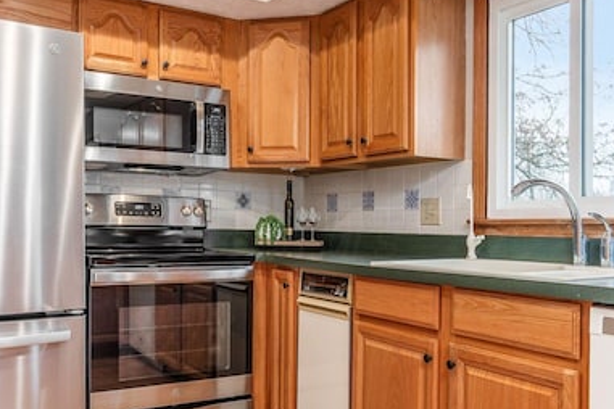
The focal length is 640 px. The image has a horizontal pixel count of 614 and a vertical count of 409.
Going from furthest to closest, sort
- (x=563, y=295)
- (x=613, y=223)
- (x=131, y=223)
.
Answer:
1. (x=131, y=223)
2. (x=613, y=223)
3. (x=563, y=295)

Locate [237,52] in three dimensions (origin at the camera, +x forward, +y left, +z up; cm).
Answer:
(327, 35, 76)

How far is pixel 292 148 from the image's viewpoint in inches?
126

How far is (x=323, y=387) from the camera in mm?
2573

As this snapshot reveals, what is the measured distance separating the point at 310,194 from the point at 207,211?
2.21 ft

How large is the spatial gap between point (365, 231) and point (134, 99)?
130cm

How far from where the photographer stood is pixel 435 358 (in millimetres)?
2033

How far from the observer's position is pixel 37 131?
7.83 ft

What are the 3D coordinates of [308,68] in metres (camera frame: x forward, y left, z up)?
(3.22, -0.01, 0.67)

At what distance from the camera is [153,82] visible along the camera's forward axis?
2.99 m

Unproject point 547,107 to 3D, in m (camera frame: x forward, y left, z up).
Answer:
(2.51, -0.93, 0.37)

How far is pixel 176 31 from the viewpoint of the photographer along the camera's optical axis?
3.10 meters

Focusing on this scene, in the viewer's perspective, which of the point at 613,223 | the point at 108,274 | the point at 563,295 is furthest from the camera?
the point at 108,274

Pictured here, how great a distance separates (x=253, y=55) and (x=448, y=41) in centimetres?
101

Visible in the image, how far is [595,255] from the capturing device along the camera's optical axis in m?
2.17

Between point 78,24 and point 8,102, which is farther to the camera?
point 78,24

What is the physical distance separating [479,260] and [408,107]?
684 mm

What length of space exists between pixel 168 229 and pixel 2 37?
1232 mm

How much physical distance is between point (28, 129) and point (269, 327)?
52.4 inches

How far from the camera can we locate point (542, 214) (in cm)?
244

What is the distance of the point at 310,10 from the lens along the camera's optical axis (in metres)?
3.15

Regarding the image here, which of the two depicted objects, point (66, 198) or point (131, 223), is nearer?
point (66, 198)

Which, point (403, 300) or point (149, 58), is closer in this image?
point (403, 300)
